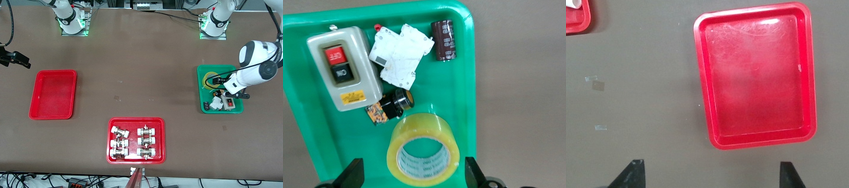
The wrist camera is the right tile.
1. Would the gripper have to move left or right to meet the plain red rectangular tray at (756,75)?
Right
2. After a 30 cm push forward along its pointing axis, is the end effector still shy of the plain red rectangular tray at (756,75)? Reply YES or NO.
YES
